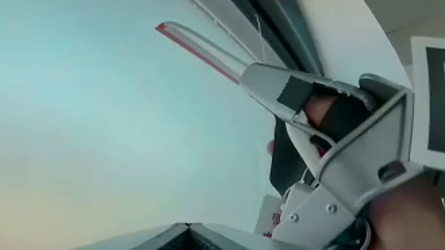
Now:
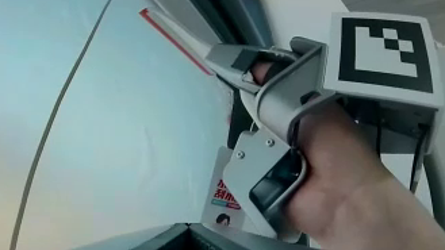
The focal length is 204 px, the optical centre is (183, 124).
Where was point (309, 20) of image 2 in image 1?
[347, 29]
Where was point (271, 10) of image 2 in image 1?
[311, 18]
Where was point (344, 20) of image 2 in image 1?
moved
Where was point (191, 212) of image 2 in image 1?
hidden
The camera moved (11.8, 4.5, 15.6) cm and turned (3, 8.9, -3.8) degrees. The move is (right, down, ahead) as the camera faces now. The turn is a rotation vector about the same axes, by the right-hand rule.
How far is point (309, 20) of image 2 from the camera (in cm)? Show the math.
Same point in image 1: (347, 29)
Lens distortion: too large to triangulate
Depth by eye ≈ 52.2 cm
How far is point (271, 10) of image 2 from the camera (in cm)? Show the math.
Same point in image 1: (311, 18)
Lens distortion: too large to triangulate
Depth by eye ≈ 63.9 cm
